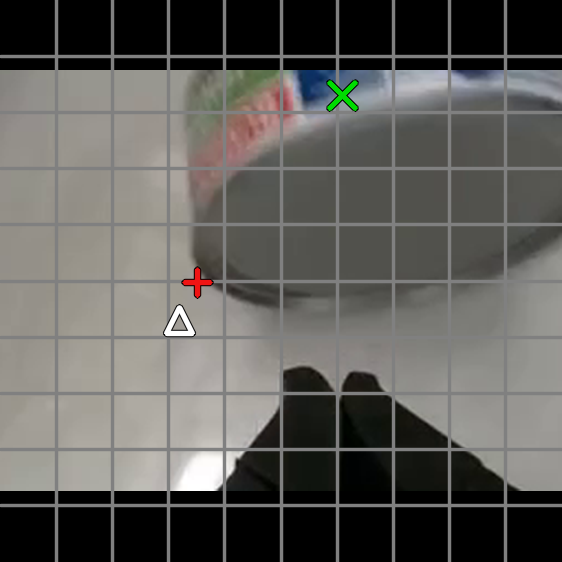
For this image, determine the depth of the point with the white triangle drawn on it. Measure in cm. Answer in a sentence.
The depth of the point with the white triangle drawn on it is 19.5 cm.
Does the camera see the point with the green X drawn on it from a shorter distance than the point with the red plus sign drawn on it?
yes
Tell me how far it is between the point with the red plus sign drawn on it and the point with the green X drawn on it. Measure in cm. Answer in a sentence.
The Euclidean distance from the point with the red plus sign drawn on it to the point with the green X drawn on it measures 9.3 cm.
